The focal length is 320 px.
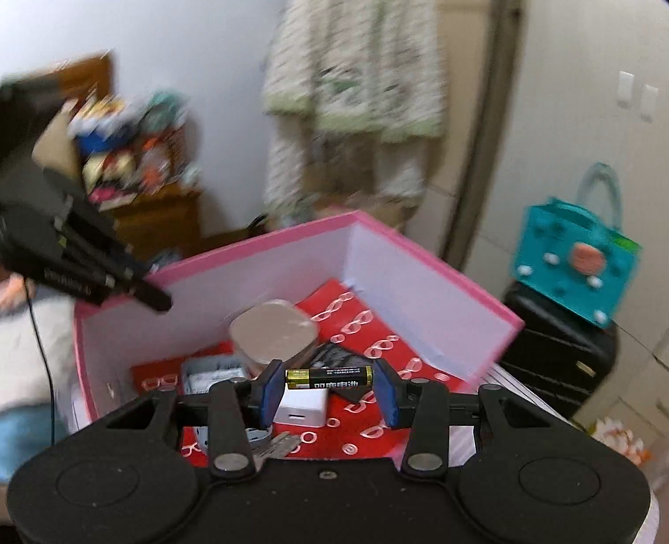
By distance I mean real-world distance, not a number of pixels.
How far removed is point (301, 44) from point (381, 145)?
0.514 meters

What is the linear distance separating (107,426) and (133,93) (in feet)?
4.790

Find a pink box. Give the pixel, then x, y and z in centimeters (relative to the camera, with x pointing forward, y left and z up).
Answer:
(437, 278), at (29.3, -9.5, -0.6)

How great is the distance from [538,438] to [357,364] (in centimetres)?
25.0

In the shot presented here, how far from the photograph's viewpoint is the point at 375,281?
36.0 cm

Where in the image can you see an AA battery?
(329, 377)

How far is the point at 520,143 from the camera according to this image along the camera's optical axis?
2.553ft

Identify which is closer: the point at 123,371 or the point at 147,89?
the point at 123,371

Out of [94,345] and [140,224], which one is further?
[140,224]

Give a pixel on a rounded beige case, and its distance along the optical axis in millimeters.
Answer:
[273,336], 295 millimeters

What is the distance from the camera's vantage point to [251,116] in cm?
136.9

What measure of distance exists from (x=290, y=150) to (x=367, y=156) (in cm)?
48.8

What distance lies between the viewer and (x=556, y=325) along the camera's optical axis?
0.638 metres

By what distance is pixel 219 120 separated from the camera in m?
1.298

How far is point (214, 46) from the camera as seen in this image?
1072 millimetres

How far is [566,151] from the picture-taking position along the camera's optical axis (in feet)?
2.224

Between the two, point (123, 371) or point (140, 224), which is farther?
point (140, 224)

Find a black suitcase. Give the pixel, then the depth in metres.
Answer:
[556,363], 0.649 metres

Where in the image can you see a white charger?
(300, 406)

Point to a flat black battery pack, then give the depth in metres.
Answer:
[336,356], 0.306 metres

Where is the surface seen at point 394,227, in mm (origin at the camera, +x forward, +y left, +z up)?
(1208, -225, 168)

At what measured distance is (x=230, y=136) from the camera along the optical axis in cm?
137.4

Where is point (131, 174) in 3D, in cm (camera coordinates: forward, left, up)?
(101.2, 74.9, 37.7)
